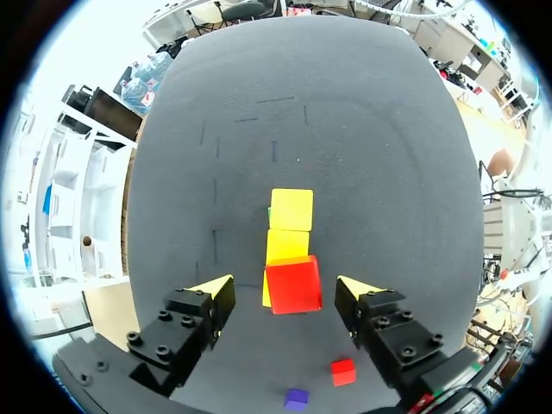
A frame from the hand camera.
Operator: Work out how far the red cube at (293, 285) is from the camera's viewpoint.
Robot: About 10.8 cm from the camera.
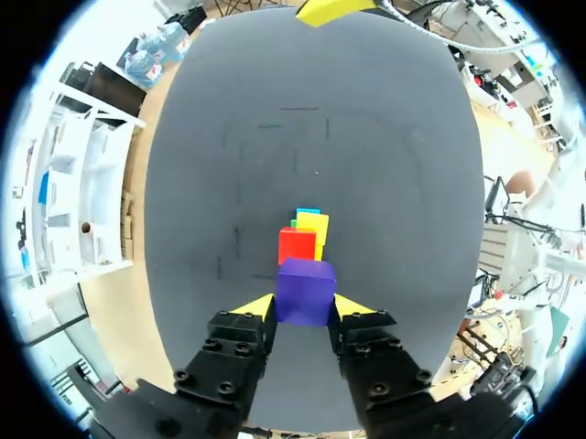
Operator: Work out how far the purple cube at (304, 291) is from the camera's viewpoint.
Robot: About 9.5 cm from the camera.
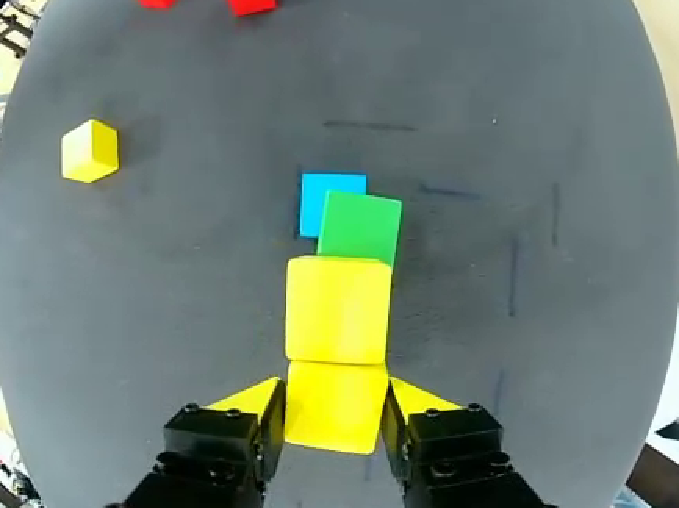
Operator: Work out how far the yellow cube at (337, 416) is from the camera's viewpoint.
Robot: About 9.0 cm from the camera.
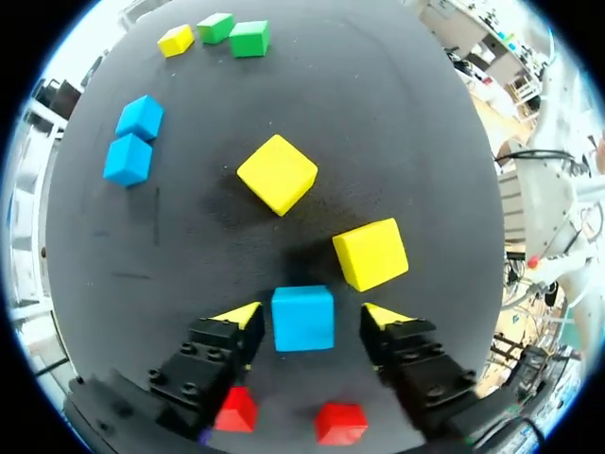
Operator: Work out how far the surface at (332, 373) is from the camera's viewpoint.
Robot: About 11.9 cm from the camera.
